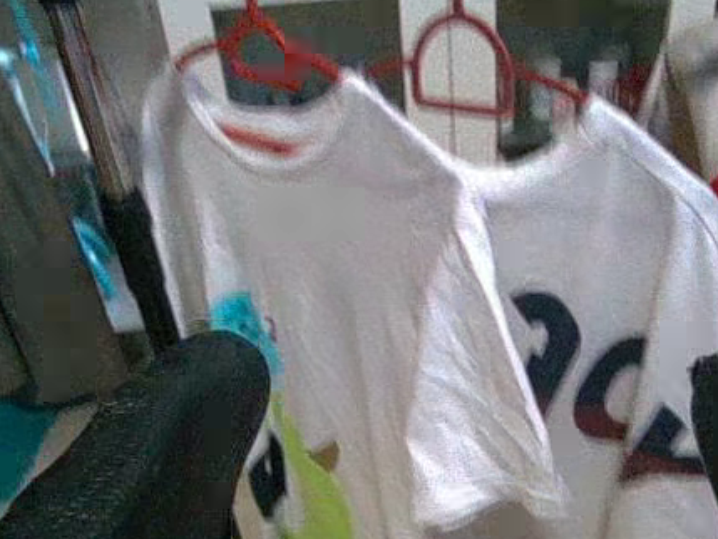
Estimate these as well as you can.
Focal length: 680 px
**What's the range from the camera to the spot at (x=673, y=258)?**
389mm

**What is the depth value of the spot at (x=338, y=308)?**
493mm

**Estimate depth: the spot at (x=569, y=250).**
441mm

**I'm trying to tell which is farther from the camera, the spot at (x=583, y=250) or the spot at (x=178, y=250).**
the spot at (x=178, y=250)

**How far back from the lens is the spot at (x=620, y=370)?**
436mm

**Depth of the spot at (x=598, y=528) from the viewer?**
483mm

